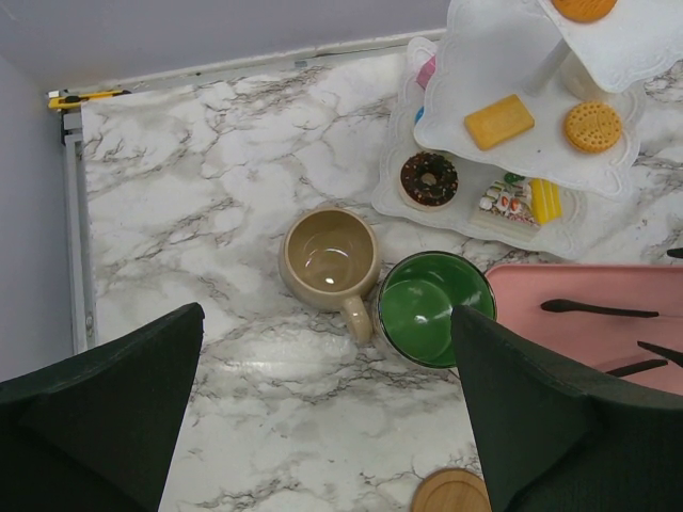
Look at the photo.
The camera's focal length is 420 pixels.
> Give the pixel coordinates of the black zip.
I can't see the black zip here.
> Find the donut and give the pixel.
(429, 176)
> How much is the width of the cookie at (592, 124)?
It measures about 52 mm.
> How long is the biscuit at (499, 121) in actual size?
Around 58 mm, longest side.
